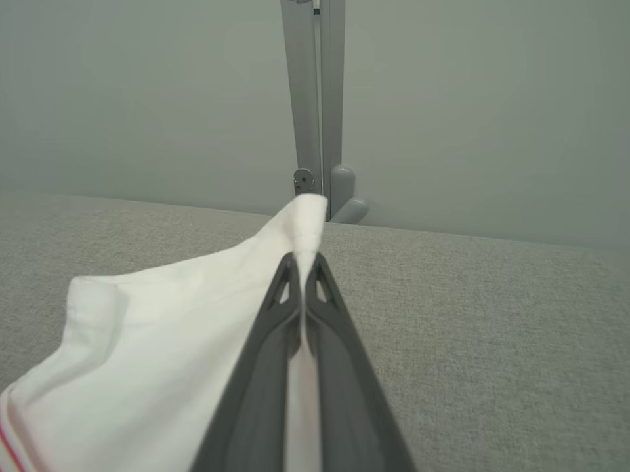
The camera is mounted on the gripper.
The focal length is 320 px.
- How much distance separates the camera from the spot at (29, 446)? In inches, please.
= 5.5
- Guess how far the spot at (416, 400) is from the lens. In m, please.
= 0.153
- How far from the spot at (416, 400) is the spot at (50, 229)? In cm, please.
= 28.3
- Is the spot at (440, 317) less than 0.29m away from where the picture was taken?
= yes
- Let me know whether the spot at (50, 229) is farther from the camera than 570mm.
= no
